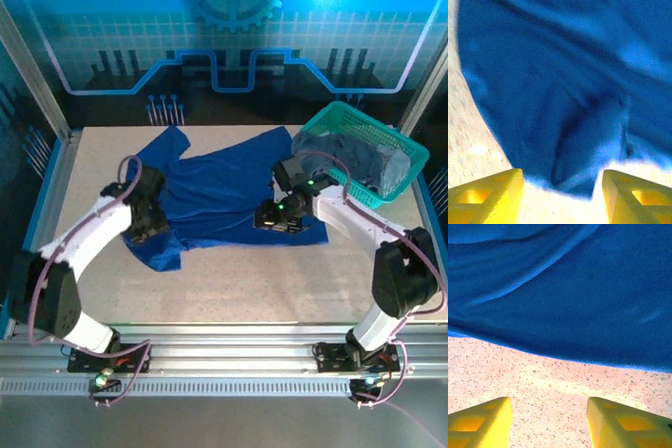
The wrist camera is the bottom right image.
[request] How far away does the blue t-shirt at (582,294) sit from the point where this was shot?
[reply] The camera is 0.175 m from the blue t-shirt at (582,294).
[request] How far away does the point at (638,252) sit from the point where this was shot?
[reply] The camera is 0.155 m from the point at (638,252).
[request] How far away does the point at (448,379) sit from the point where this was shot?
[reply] The camera is 0.266 m from the point at (448,379).
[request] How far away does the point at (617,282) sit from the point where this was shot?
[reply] The camera is 0.164 m from the point at (617,282).
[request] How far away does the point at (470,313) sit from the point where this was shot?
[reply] The camera is 0.220 m from the point at (470,313).
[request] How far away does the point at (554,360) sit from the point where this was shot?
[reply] The camera is 0.202 m from the point at (554,360).
